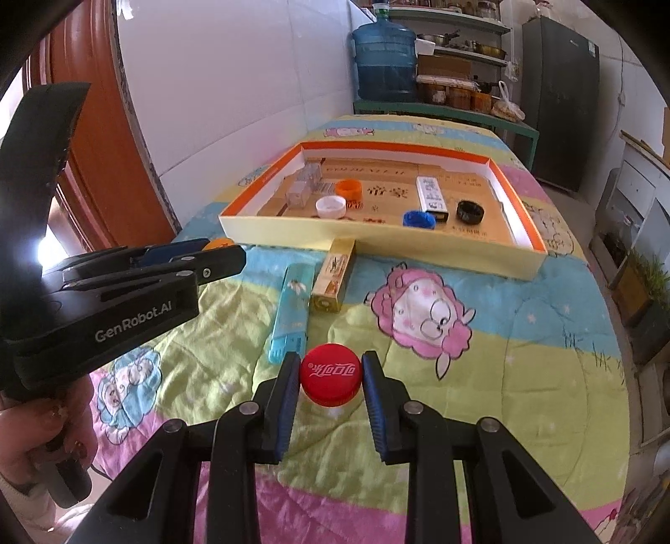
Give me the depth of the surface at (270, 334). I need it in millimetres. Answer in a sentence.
The surface at (270, 334) is at a depth of 174 millimetres.
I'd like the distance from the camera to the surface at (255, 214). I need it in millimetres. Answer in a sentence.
The surface at (255, 214) lies at roughly 278 millimetres from the camera.
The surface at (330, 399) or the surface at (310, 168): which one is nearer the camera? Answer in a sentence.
Looking at the surface at (330, 399) and the surface at (310, 168), the camera sits closer to the surface at (330, 399).
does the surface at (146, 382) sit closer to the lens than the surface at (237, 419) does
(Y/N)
N
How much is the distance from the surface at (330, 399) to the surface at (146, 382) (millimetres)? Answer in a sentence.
As the crow flies, the surface at (330, 399) to the surface at (146, 382) is 149 millimetres.
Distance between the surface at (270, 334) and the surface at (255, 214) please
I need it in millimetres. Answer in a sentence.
The surface at (270, 334) and the surface at (255, 214) are 164 millimetres apart.
